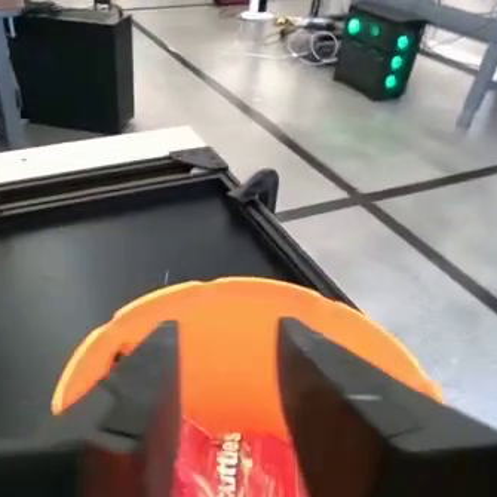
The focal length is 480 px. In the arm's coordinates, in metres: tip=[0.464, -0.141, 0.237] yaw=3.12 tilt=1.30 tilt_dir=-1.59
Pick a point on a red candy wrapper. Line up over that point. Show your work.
Red candy wrapper: pixel (238, 481)
Where the gripper would land: below the image
Gap right in the image: about 0.028 m
Gap up in the image: about 0.074 m
Image right, in the arm's axes = (cos(yaw), sin(yaw)) = (cos(3.12), sin(3.12)) = (-1.000, 0.022)
Image up, in the arm's axes = (-sin(yaw), cos(yaw)) = (-0.022, -1.000)
Move = gap right * image right + gap up * image up = 0.028 * (-1.000, 0.022) + 0.074 * (-0.022, -1.000) = (-0.030, -0.073) m
Goal = tip + move = (0.464, -0.141) + (-0.030, -0.073) = (0.434, -0.214) m
Distance to move = sqrt((-0.030)^2 + (-0.073)^2) = 0.079 m
Lined up to begin with (within 0.02 m)? 0.079 >= 0.02, so no
